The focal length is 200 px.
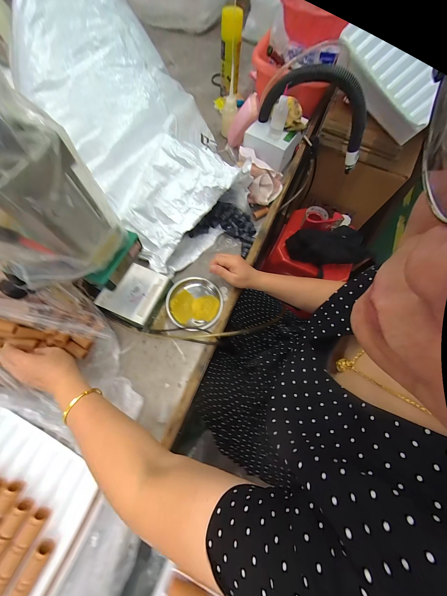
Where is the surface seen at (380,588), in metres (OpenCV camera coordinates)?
(0.074, 0.138, 0.097)

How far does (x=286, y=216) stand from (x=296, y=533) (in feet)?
3.376

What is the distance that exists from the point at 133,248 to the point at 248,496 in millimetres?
332

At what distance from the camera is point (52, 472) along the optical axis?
1.143 feet

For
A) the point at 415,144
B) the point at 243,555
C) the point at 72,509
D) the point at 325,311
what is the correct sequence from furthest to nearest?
the point at 415,144 > the point at 72,509 > the point at 325,311 > the point at 243,555

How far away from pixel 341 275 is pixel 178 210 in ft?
1.966

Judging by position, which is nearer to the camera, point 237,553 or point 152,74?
point 237,553

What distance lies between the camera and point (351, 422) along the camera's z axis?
0.184 m

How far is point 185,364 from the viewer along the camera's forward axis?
45.8 centimetres

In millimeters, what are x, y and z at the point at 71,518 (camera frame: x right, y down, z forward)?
(-244, 353, 328)

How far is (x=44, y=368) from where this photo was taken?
1.093 ft

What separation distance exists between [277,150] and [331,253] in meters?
0.352

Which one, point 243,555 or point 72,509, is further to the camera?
point 72,509

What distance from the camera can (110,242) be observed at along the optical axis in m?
0.286

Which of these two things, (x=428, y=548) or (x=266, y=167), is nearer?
(x=428, y=548)

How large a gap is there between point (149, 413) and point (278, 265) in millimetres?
640

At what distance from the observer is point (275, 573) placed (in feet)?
0.434

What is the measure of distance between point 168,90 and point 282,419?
835 mm

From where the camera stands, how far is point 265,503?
168 millimetres

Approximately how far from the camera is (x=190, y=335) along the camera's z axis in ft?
1.491

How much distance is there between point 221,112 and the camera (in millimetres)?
776

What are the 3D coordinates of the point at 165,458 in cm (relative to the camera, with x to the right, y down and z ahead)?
(-7.3, 20.2, 25.9)

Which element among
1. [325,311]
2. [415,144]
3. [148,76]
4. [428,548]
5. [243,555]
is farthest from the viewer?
[415,144]
